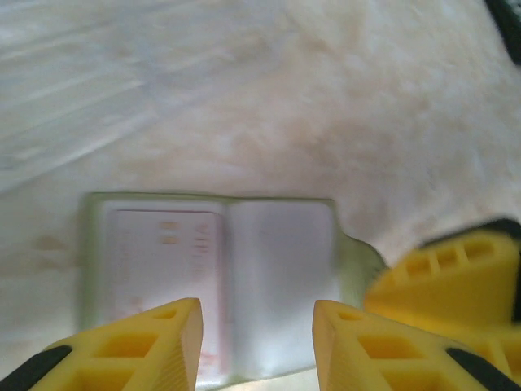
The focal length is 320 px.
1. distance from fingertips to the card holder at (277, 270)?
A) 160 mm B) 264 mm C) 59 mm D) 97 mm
D)
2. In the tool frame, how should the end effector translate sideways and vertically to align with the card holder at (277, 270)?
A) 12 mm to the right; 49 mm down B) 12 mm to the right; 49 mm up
A)
